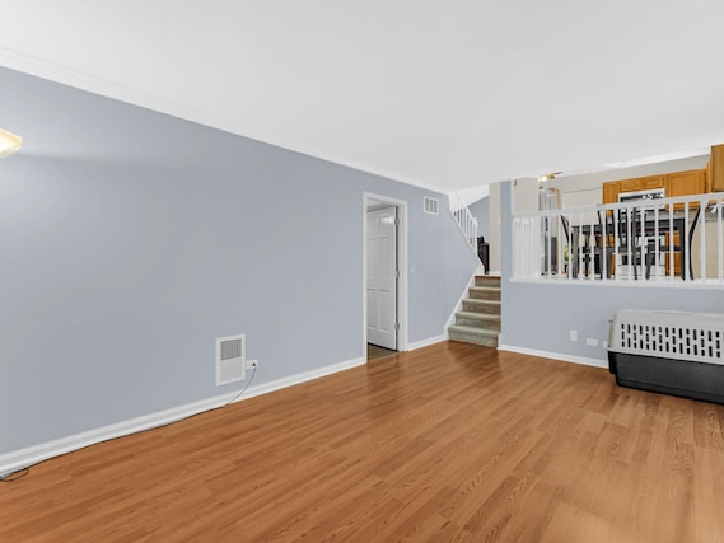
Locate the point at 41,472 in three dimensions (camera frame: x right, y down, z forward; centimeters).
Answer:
(-187, 117, 209)

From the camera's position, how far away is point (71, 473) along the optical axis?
2.07 m

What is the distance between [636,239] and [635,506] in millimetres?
3038

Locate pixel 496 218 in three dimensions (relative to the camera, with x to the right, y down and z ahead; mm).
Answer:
(3271, -1298, 8476)

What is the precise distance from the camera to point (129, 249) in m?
2.57

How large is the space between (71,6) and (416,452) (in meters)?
3.05

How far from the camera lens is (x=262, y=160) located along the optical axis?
131 inches

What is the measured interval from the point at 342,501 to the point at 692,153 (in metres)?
7.97

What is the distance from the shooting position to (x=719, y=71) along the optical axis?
2197mm

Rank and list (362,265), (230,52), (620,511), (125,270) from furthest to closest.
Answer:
(362,265) → (125,270) → (230,52) → (620,511)

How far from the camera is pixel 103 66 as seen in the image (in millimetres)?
2248

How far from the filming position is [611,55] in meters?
2.03

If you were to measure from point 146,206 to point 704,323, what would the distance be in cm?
475

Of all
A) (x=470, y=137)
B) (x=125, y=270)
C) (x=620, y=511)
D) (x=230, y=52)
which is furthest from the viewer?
(x=470, y=137)

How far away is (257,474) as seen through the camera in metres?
2.04

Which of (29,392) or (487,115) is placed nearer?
(29,392)

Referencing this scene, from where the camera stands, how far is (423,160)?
415 centimetres

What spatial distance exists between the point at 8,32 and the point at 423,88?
2.38 meters

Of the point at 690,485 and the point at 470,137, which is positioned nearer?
the point at 690,485

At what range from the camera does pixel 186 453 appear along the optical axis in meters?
2.29

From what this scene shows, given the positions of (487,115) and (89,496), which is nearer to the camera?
(89,496)

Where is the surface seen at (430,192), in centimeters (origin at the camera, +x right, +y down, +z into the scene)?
(107, -122, 543)

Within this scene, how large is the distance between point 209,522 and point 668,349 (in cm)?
389
